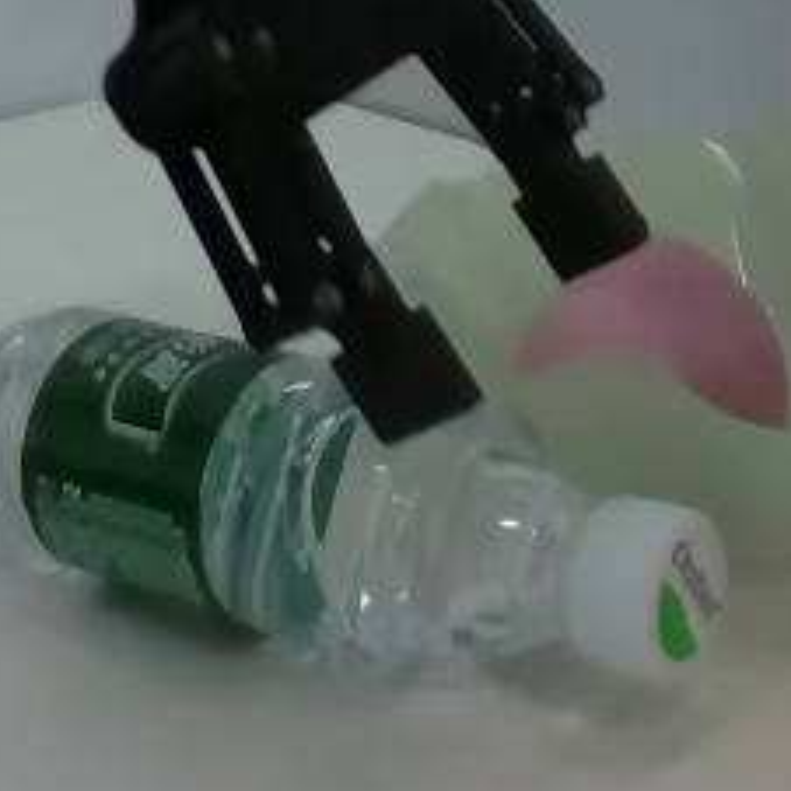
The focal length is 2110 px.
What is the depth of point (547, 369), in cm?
45.9
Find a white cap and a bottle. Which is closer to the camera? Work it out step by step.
White cap: pixel (649, 575), depth ≈ 39.3 cm
Bottle: pixel (204, 470), depth ≈ 43.9 cm
Comparison: 39.3 < 43.9
Closer to the camera: white cap
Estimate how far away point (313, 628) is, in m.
0.435
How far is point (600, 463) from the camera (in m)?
0.469
